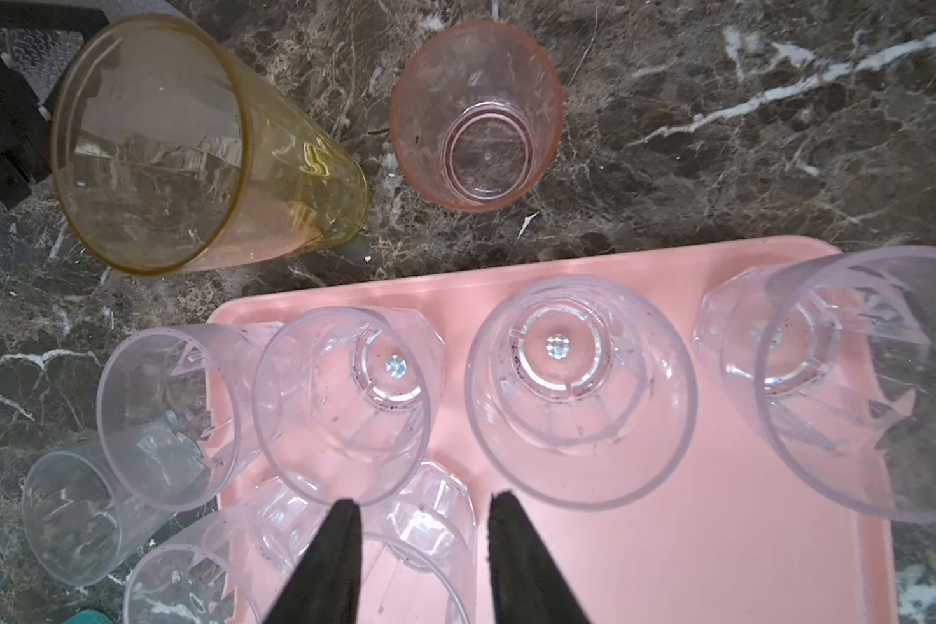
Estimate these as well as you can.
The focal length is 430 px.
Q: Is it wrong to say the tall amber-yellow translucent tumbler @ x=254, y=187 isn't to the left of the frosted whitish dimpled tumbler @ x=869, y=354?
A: Yes
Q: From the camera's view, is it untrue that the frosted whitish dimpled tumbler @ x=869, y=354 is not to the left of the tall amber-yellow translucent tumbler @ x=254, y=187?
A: No
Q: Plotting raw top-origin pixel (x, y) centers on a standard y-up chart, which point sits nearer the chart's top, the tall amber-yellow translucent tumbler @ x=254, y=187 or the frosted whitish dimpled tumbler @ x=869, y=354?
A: The frosted whitish dimpled tumbler
